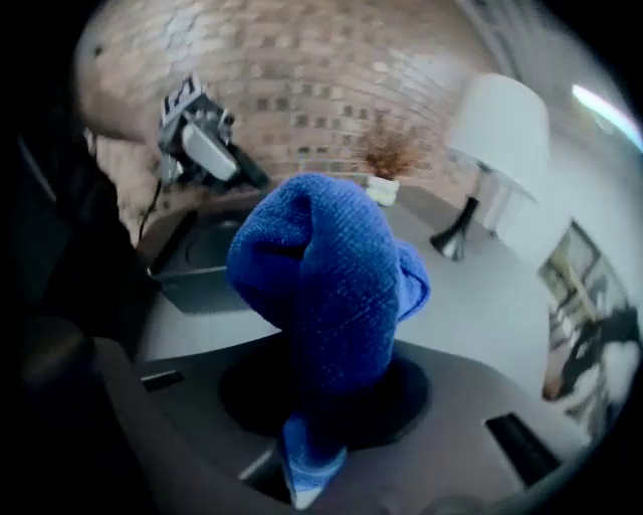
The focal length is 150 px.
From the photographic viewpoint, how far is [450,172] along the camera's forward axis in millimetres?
916

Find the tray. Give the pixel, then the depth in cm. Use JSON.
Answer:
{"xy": [196, 265], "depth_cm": 21.3}

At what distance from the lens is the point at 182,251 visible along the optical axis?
0.751 feet

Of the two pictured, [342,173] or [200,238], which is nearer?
[200,238]

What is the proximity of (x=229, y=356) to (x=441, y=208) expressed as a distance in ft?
2.473

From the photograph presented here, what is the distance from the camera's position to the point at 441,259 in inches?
11.05

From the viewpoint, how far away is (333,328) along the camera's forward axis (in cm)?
6.2

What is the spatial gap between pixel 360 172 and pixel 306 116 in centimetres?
35.4

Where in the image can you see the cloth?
(323, 271)

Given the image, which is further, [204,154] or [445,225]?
[445,225]

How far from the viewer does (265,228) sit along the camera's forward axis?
0.068 meters

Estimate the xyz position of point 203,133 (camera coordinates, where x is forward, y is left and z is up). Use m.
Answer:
(0.107, 0.123, 0.126)

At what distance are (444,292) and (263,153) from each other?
26.06 inches

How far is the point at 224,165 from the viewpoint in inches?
4.64

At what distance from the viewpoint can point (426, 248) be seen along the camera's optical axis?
0.302 metres

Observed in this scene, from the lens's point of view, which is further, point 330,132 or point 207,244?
point 330,132

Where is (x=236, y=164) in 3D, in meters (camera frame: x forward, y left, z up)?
(0.123, 0.083, 0.088)

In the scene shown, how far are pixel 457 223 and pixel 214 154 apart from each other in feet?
1.438

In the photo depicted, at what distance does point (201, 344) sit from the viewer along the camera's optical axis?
129 millimetres
